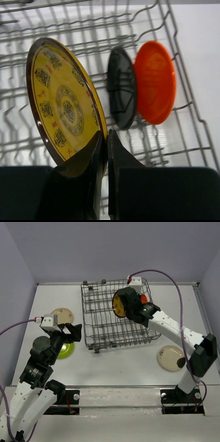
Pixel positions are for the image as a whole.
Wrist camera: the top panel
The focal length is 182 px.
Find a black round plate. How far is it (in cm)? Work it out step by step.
Location: (121, 91)
Edges: (121, 46), (121, 129)
Size in the image = 129 − 46 = 83 px
Real size ≈ 14.6 cm
Distance = focal length × real size / size in the image = 182 × 14.6 / 83 = 32.0 cm
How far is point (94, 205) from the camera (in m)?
0.101
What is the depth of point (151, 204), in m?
0.030
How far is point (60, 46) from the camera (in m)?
0.163
